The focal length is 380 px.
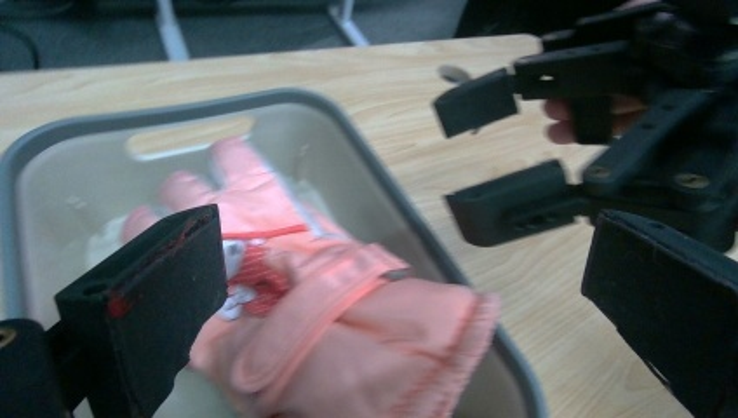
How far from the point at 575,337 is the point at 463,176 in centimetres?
17.7

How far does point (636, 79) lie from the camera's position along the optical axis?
6.21 inches

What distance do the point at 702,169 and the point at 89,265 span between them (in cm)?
31.2

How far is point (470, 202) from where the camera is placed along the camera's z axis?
0.129 meters

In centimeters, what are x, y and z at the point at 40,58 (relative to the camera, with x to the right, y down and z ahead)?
(-108.0, -49.7, 123.5)

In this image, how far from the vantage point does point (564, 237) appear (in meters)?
0.369

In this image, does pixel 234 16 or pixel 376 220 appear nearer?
pixel 376 220

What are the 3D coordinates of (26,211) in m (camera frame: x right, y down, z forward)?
(-0.174, 0.001, 0.190)

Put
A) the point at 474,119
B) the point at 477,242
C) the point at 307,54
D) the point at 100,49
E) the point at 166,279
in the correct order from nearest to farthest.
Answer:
the point at 166,279, the point at 477,242, the point at 474,119, the point at 307,54, the point at 100,49

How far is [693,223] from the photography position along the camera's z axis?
0.106 meters

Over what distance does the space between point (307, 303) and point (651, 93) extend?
0.162 meters

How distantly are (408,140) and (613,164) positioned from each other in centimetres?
30.9

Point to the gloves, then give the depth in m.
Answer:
(348, 314), 0.146 m

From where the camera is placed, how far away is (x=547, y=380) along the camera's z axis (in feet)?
0.901

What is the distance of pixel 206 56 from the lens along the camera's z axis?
1413 millimetres

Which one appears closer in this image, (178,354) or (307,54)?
(178,354)

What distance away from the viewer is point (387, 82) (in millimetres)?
469

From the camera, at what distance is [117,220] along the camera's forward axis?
271mm
